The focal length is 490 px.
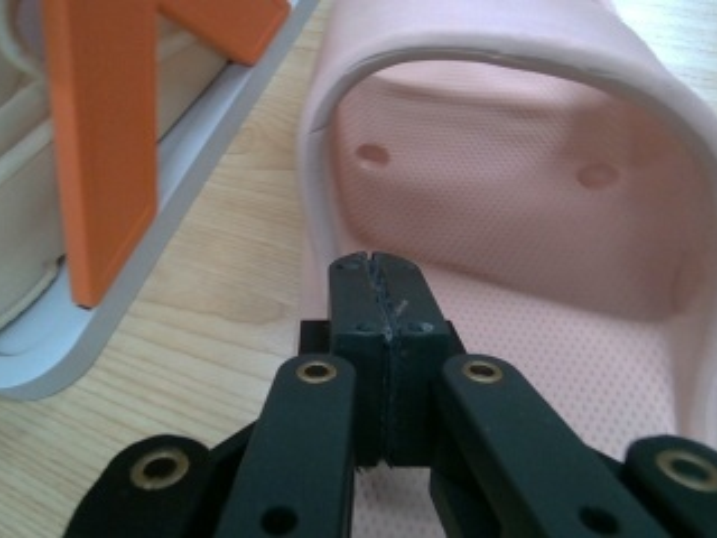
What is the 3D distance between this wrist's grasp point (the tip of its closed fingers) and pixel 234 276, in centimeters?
6.1

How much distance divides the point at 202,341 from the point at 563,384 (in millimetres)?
99

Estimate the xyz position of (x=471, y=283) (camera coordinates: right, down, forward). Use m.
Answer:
(0.032, 0.004, 0.142)

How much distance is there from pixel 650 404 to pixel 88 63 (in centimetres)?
14.7

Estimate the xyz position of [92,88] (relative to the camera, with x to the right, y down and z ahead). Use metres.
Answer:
(-0.064, -0.044, 0.114)

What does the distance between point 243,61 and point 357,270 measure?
0.12 meters

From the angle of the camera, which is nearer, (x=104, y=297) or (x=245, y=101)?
(x=104, y=297)

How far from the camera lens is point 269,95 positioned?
19.4cm

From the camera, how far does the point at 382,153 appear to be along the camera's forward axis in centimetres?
16.8

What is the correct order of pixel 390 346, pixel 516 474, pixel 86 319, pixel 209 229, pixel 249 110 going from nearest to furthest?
pixel 516 474 → pixel 390 346 → pixel 86 319 → pixel 209 229 → pixel 249 110

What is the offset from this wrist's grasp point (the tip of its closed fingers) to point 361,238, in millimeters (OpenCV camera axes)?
(-1, -16, 43)

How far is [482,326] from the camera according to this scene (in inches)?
5.09

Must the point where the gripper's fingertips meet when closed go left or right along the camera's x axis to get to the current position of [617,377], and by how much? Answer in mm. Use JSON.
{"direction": "right", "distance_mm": 55}

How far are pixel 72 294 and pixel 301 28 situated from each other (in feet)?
0.48

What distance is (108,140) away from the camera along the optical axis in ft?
0.41

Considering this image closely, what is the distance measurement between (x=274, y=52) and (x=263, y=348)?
123 mm

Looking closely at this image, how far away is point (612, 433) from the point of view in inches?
3.97

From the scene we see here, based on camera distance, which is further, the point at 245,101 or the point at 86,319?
the point at 245,101

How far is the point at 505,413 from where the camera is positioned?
6.4 centimetres

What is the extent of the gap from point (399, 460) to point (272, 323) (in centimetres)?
7.6

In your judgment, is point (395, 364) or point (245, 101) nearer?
point (395, 364)

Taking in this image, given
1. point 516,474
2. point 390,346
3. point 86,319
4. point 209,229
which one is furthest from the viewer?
point 209,229

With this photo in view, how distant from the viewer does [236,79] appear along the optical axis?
181 millimetres

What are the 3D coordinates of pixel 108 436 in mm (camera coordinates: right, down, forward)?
(-71, 47, 134)

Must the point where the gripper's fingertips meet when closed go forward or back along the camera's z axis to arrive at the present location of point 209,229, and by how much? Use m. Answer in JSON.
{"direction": "forward", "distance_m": 0.052}

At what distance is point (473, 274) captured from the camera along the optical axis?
0.14 meters

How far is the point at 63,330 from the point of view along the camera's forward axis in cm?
13.6
